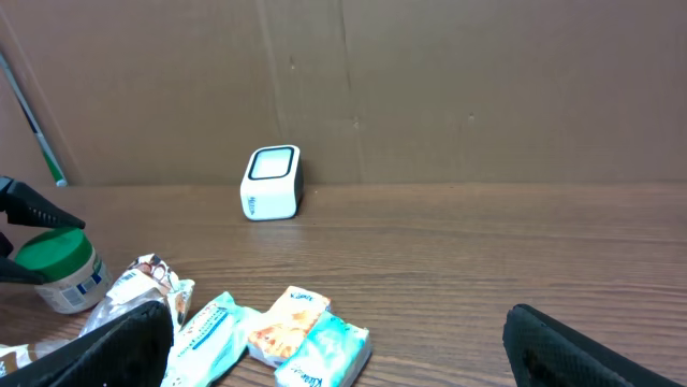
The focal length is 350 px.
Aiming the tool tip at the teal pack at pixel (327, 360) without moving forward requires 0.4in left and 6.4in down.
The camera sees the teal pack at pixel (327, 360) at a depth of 10.8in.
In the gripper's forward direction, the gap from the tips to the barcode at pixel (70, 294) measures 9.4in.
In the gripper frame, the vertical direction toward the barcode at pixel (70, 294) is down.
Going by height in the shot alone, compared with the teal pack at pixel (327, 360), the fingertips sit higher.
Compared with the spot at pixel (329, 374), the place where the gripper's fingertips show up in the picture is higher.
